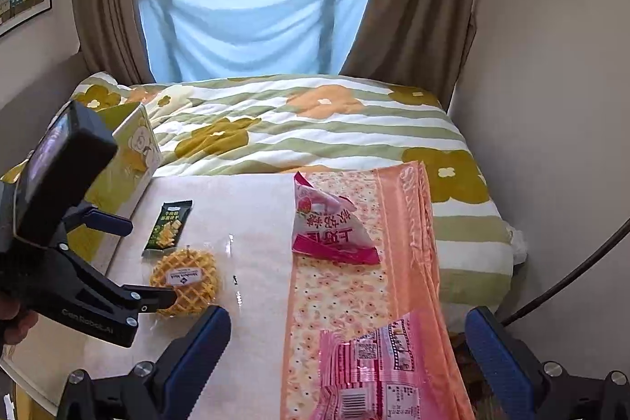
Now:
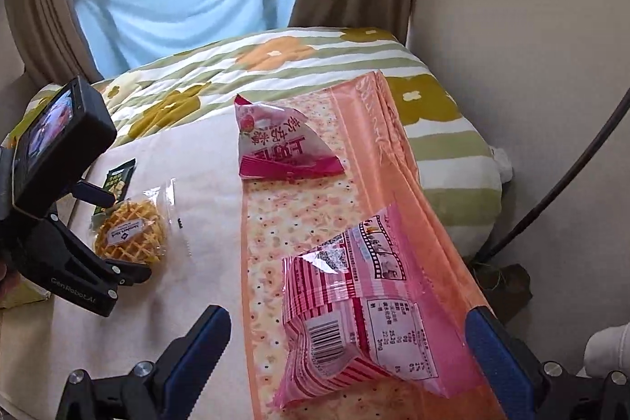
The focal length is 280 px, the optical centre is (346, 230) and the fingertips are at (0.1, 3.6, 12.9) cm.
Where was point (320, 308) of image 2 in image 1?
[354, 383]
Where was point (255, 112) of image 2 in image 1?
[313, 195]
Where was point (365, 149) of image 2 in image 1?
[400, 243]
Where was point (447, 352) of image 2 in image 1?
out of view
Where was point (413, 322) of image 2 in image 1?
[413, 401]
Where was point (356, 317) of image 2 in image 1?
[377, 394]
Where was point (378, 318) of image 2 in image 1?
[392, 396]
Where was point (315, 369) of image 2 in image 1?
out of view
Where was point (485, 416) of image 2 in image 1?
out of view
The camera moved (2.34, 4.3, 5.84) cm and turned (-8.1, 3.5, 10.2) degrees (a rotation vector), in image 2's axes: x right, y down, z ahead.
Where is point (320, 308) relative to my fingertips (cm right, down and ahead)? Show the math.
In image 1: (354, 383)
Lens distortion: too large to triangulate
Estimated depth ≈ 12.6 cm
Right of the camera = (x - centre x) * depth / focal length = (320 - 346) * 12.6 / 280 = -1.2 cm
Down from the camera = (y - centre y) * depth / focal length = (308 - 230) * 12.6 / 280 = 3.5 cm
Offset = (right, down, depth) - fingertips = (-1.2, 3.5, 12.6) - (0.1, 3.6, 12.9) = (-1.3, -0.1, -0.3) cm
Between the fingers? yes
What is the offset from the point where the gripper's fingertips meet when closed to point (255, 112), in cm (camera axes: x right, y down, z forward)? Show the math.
In image 1: (313, 195)
Lens distortion: too large to triangulate
Estimated depth ≈ 25.0 cm
Right of the camera ≈ -9.0 cm
Down from the camera ≈ -11.8 cm
Offset = (right, down, depth) - fingertips = (-9.0, -11.8, 25.0) - (0.1, 3.6, 12.9) = (-9.1, -15.4, 12.1) cm
Between the fingers? no
